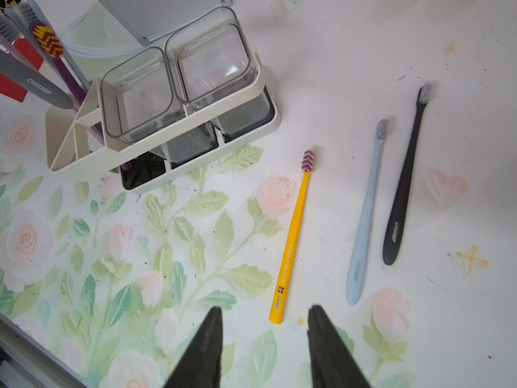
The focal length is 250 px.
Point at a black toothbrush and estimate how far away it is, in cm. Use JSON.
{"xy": [395, 226], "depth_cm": 25.9}
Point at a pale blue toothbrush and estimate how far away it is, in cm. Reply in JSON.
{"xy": [357, 267], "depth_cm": 26.0}
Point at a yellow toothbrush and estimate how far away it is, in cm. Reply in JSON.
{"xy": [307, 165], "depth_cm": 28.7}
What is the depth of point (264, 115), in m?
0.304
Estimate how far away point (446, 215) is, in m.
0.256
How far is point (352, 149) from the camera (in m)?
0.293
